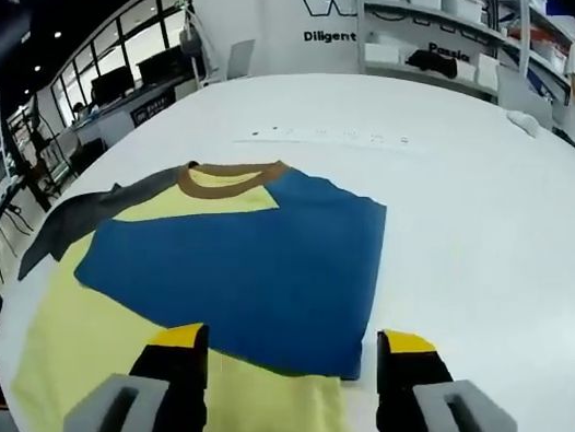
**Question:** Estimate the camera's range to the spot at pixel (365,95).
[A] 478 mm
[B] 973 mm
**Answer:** [A]

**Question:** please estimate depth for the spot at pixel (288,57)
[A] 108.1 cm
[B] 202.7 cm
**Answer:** [B]

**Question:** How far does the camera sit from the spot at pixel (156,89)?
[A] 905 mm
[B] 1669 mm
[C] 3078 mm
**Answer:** [B]

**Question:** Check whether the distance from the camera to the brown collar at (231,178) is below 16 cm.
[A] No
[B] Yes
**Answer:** [A]

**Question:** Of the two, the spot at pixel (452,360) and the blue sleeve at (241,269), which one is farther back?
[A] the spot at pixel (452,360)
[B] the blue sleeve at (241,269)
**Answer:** [B]

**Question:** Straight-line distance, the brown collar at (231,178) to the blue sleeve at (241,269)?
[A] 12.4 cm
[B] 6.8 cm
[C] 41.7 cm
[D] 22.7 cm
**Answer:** [A]

